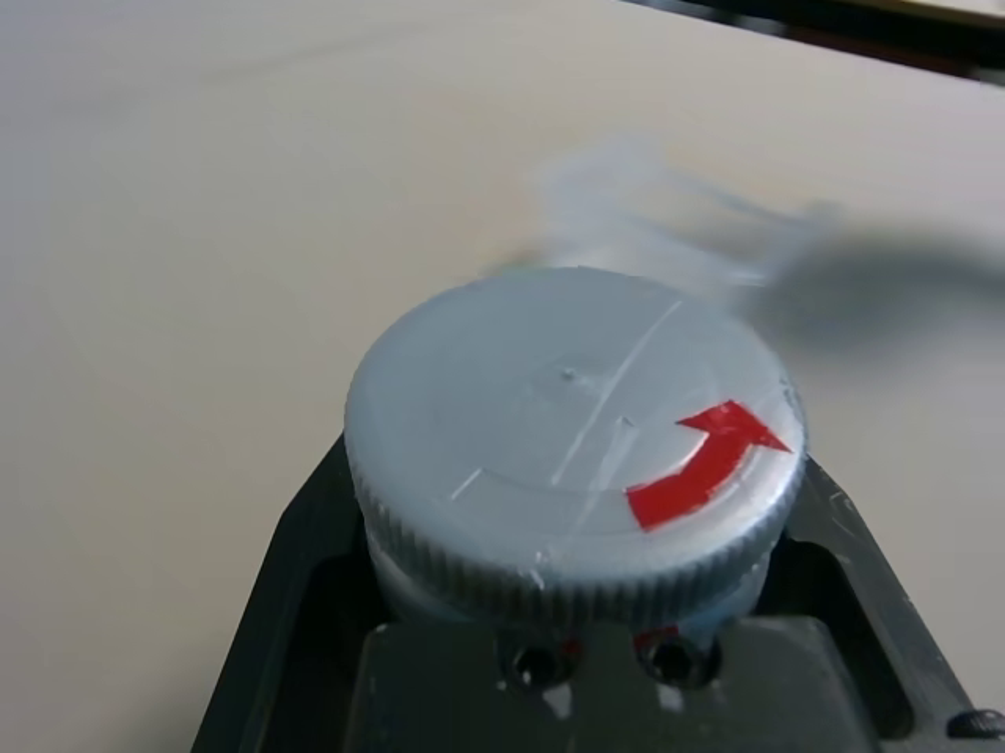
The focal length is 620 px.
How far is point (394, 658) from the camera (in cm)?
6.2
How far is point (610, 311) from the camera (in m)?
0.09
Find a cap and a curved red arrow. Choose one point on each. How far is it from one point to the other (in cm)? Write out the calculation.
Cap: pixel (577, 443), depth: about 7.3 cm
Curved red arrow: pixel (734, 430), depth: about 7.4 cm
Offset in the image plane: about 1.9 cm
Depth offset = 7.4 - 7.3 = 0.1 cm
Distance = sqrt(offset in the image plane^2 + depth offset^2) = sqrt(1.9^2 + 0.1^2) = 1.9 cm
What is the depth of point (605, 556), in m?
0.07
